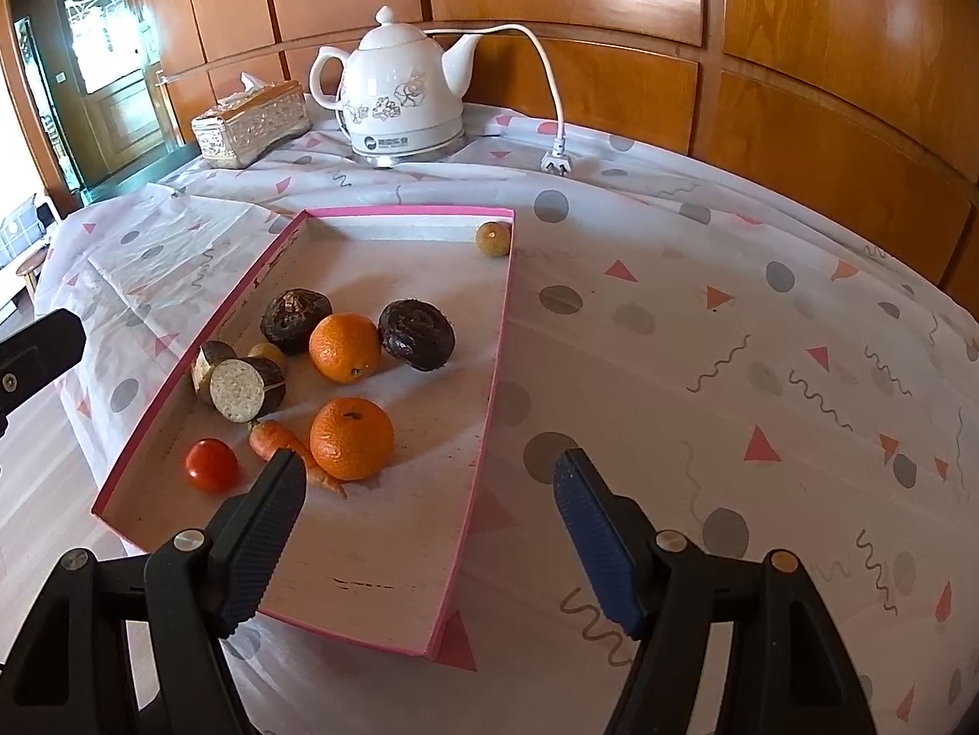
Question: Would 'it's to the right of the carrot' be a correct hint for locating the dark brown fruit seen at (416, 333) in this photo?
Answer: yes

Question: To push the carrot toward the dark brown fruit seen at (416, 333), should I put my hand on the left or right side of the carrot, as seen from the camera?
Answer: left

